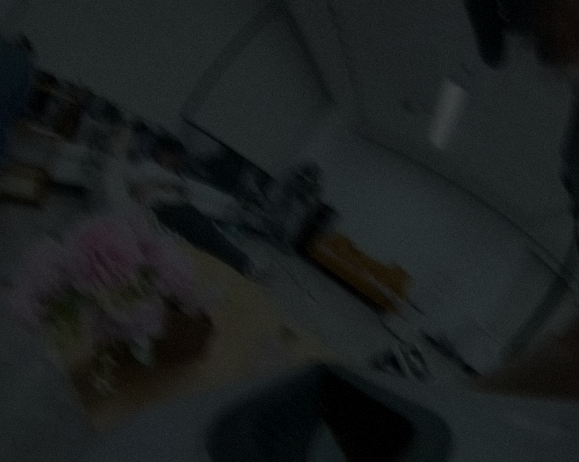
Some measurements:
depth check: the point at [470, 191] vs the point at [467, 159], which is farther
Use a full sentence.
Of the point at [470, 191] and the point at [467, 159], the one farther from the camera is the point at [470, 191].

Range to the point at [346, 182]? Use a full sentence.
The depth of the point at [346, 182] is 3.9m.

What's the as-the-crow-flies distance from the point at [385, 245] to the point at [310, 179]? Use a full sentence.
The Euclidean distance from the point at [385, 245] to the point at [310, 179] measures 1.8m.

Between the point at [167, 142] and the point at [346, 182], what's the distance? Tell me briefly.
Straight-line distance, the point at [167, 142] to the point at [346, 182]: 3.2m.

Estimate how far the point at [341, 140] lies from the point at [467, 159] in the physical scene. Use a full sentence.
distance from the point at [467, 159] to the point at [341, 140] is roughly 2.3m

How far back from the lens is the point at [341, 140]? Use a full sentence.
Measured from the camera, the point at [341, 140] is 3.8m away.

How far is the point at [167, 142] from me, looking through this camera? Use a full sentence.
From the lens, the point at [167, 142] is about 1.5m away.

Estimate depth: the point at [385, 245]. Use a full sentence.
The point at [385, 245] lies at roughly 3.4m from the camera.

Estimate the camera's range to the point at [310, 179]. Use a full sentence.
The distance between the lens and the point at [310, 179] is 2.8m.

